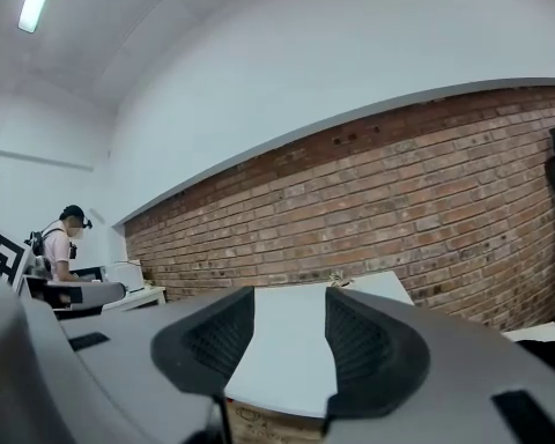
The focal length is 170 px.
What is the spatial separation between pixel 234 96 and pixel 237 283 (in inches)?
41.01

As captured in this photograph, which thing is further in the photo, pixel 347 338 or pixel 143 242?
pixel 143 242

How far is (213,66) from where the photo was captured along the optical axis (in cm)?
86.9

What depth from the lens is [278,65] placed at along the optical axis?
0.683 meters

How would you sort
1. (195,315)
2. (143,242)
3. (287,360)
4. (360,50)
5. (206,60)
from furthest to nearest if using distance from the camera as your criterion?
(143,242)
(206,60)
(360,50)
(287,360)
(195,315)

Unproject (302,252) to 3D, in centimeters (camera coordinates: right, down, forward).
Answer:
(11.6, 14.5, 81.1)

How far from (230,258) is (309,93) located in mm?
940

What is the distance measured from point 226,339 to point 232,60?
4.236 ft

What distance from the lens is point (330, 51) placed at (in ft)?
1.879

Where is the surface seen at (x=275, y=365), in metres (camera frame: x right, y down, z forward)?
(-0.008, 0.307, 0.320)

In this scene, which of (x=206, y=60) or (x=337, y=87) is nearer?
(x=337, y=87)

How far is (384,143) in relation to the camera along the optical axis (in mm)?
633

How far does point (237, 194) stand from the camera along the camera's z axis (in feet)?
3.156

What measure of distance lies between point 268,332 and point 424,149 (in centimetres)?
90.3

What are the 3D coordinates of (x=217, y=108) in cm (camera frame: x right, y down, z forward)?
(-34.6, -63.2, 84.1)

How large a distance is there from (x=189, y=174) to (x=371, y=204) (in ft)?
3.186

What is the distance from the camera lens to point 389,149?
62.7 cm

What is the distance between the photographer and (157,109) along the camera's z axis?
44.54 inches

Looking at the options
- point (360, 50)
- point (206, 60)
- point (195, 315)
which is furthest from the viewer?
point (206, 60)

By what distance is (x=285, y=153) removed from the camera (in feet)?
2.732

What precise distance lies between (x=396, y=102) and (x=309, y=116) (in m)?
0.369

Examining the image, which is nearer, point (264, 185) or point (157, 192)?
point (264, 185)

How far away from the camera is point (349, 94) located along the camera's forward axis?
559 millimetres
